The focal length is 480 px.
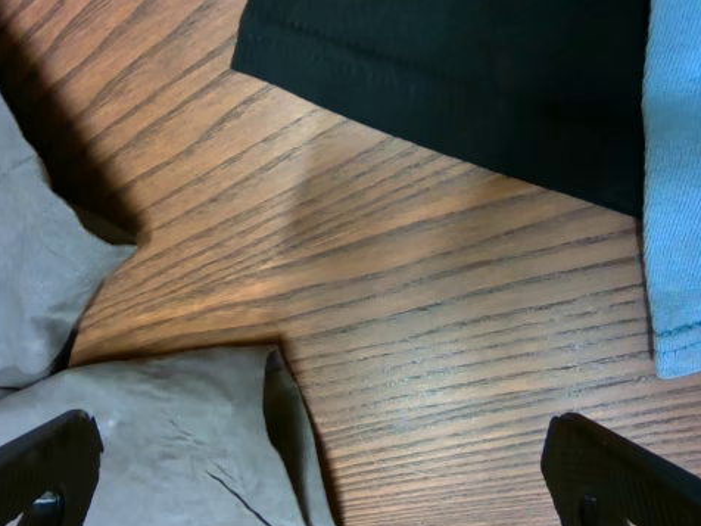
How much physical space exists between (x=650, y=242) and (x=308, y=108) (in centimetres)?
10.2

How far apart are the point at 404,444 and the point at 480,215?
94 mm

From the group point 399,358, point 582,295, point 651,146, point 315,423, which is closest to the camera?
point 651,146

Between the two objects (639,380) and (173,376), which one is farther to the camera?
(173,376)

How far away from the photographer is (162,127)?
0.504ft

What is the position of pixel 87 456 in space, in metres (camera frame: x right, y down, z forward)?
(-0.050, 0.037, 0.088)

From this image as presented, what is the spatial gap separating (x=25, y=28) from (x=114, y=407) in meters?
0.145

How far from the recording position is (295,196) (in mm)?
153

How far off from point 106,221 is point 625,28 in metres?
0.170

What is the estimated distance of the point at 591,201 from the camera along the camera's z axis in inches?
5.27

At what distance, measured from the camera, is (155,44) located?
14.3 cm

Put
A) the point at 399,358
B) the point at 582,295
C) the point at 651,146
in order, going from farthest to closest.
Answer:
the point at 399,358
the point at 582,295
the point at 651,146

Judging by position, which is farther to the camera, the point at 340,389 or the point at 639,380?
the point at 340,389

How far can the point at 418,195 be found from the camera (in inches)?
5.69

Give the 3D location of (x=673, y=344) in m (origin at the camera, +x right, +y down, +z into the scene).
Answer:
(0.093, 0.023, 0.143)

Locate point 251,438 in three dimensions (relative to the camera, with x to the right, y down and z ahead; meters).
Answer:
(-0.039, 0.069, 0.185)

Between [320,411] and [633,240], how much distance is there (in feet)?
0.400

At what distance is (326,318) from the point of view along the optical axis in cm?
16.9

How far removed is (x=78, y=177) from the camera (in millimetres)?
169

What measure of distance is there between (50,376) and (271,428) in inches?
4.22

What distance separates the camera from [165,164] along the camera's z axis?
159mm

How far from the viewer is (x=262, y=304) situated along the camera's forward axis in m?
0.173

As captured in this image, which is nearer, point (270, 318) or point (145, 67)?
point (145, 67)
